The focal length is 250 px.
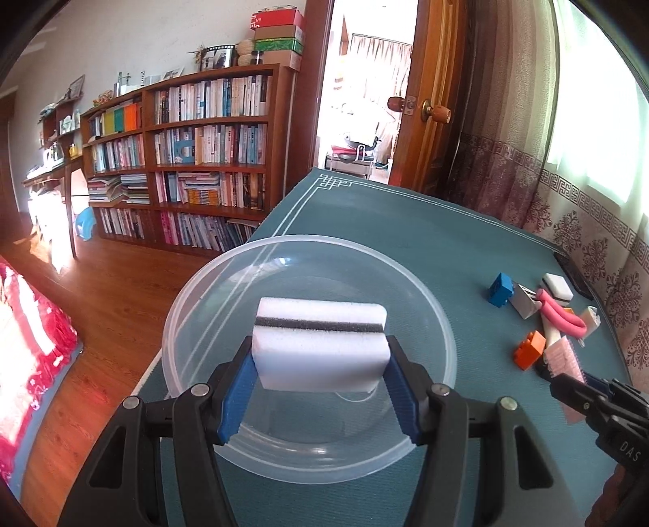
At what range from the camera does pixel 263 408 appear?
0.152 m

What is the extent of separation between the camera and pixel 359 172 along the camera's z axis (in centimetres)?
298.4

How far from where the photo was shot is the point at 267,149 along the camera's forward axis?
99.9 centimetres

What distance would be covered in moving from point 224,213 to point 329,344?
1.316 m

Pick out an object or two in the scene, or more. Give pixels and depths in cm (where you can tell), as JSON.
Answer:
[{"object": "white sponge", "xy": [321, 344], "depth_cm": 9.8}, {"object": "clear plastic bowl", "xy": [307, 458]}, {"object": "curtain", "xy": [583, 202]}]

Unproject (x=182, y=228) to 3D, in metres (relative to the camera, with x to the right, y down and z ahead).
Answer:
(-0.864, -0.304, 1.377)

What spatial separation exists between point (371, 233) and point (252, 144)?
0.993 metres

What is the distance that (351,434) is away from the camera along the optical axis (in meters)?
0.143

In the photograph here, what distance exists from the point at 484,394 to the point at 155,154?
1.676 metres

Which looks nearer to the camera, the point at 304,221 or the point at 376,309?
the point at 376,309

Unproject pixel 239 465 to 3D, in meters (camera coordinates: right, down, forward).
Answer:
(-0.042, 0.098, 0.097)

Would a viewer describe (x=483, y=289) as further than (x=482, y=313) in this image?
Yes

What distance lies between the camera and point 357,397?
16.5cm

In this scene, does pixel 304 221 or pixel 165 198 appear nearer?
pixel 304 221

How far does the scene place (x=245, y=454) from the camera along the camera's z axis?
0.329ft

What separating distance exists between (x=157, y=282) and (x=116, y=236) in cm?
80.4

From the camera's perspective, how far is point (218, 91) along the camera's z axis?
88.7 centimetres

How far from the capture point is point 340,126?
10.224ft
